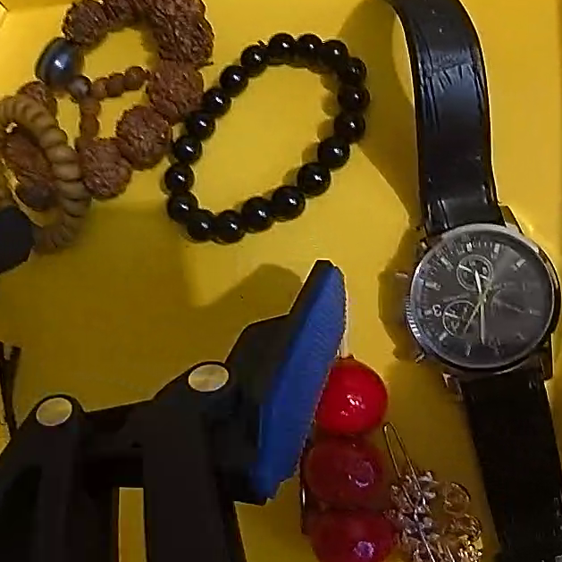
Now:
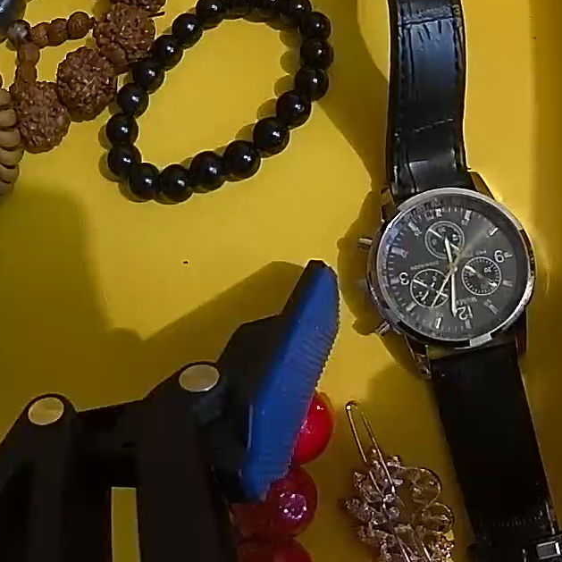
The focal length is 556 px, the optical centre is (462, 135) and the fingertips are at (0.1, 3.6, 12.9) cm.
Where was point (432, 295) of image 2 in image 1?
[463, 325]
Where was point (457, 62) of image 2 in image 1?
[479, 103]
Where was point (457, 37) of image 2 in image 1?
[478, 79]
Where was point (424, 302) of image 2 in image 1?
[456, 331]
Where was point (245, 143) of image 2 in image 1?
[290, 187]
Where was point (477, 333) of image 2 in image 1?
[505, 359]
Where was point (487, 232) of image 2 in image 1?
[514, 264]
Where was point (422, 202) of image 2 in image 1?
[453, 238]
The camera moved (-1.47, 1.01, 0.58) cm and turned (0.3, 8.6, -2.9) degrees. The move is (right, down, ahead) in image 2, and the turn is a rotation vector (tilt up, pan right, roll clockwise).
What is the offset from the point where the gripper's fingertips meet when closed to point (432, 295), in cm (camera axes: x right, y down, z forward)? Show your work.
Same point in image 1: (463, 325)
Lens distortion: small
With the camera's turn undone = (463, 325) rotated by (-0.3, -8.6, 2.9) degrees = (369, 328)
Disparity in x = 369 - 432 = -63 px
Pixels from centre = 369 - 462 = -93 px
Depth = (focal length * move right - pixels from centre * move ahead) / disparity = (556 * (-1.47) - (-93) * 0.58) / (-63) = (-817.32 - (-53.94)) / (-63) = -763.38 / (-63) = 12.1 cm
Right of the camera = (x - centre x) * depth / focal length = (432 - 462) * 12.1 / 556 = -0.7 cm
Down from the camera = (y - centre y) * depth / focal length = (295 - 135) * 12.1 / 556 = 3.5 cm
Offset = (right, down, depth) - fingertips = (-0.7, 3.5, 12.1) - (0.1, 3.6, 12.9) = (-0.8, -0.1, -0.8) cm
If I closed now, would that point be between the fingertips? yes
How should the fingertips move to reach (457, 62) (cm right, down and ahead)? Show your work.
Same point in image 1: (479, 103)
Lens distortion: small
With the camera's turn undone = (479, 103) rotated by (-0.3, -8.6, 2.9) degrees = (397, 105)
Disparity in x = 397 - 457 = -60 px
Pixels from centre = 397 - 462 = -65 px
Depth = (focal length * move right - pixels from centre * move ahead) / disparity = (556 * (-1.47) - (-65) * 0.58) / (-60) = (-817.32 - (-37.7)) / (-60) = -779.62 / (-60) = 13.0 cm
Right of the camera = (x - centre x) * depth / focal length = (457 - 462) * 13.0 / 556 = -0.1 cm
Down from the camera = (y - centre y) * depth / focal length = (62 - 135) * 13.0 / 556 = -1.7 cm
Offset = (right, down, depth) - fingertips = (-0.1, -1.7, 13.0) - (0.1, 3.6, 12.9) = (-0.2, -5.3, 0.1) cm
If I closed now, would that point be between the fingertips? no
